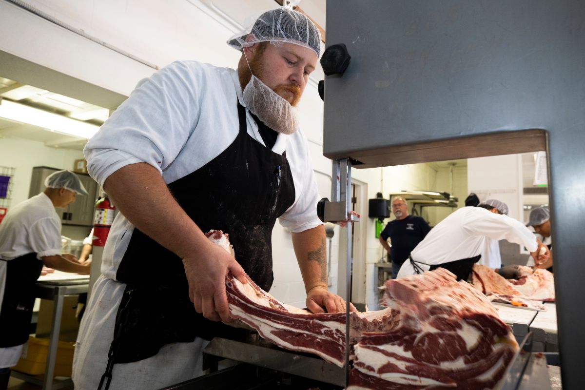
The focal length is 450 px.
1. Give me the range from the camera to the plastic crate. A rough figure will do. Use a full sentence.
The range from the camera to the plastic crate is 3.4 metres.
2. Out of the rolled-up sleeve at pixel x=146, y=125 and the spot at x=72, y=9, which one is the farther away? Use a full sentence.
Of the rolled-up sleeve at pixel x=146, y=125 and the spot at x=72, y=9, the one sitting further away is the spot at x=72, y=9.
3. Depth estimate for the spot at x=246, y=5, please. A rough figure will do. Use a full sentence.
The camera is separated from the spot at x=246, y=5 by 3.5 metres.
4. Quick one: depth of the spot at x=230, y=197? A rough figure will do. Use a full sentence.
The camera sees the spot at x=230, y=197 at a depth of 1.4 metres.
